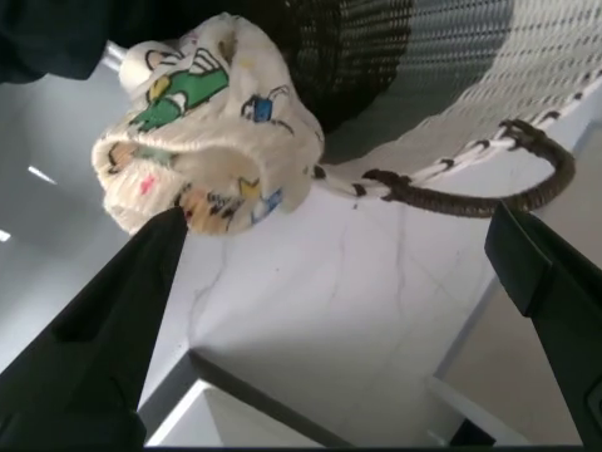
What's the camera's distance to pixel (x=90, y=177)? I need it in inches. 23.2 inches.
Looking at this photo, is pixel (x=457, y=63) farther from the camera than pixel (x=448, y=417)? Nope.
Depth estimate for pixel (x=578, y=62), please. I need it in inches. 14.0 inches.
Find the distance between pixel (x=67, y=261) and the camera. I need it in inches. 23.7 inches.
Depth to pixel (x=576, y=190), please. I need it in inches. 37.9 inches.
Depth reading at pixel (x=585, y=55)? I need it in inches. 14.0 inches.
